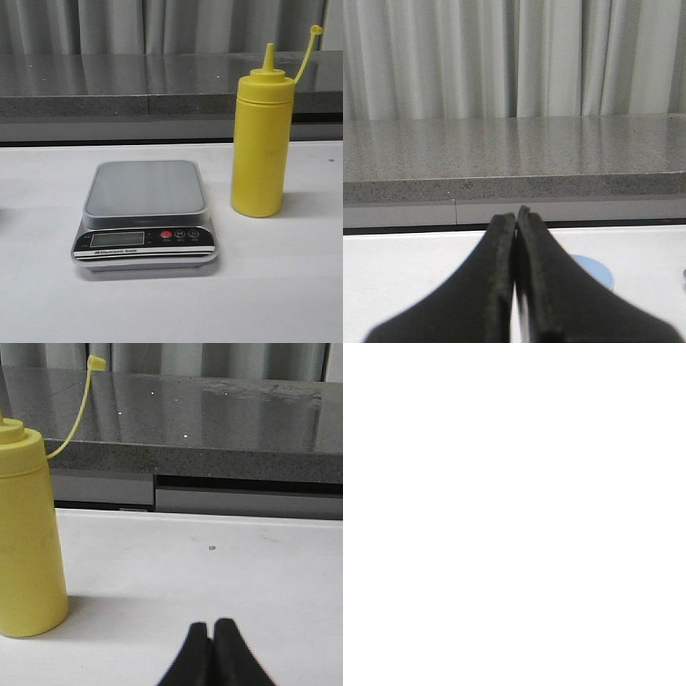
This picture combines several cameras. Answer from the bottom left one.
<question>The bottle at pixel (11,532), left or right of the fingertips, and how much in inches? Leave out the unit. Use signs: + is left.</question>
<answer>5.8</answer>
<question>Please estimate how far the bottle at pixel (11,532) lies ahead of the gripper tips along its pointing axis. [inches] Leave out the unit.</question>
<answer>7.7</answer>
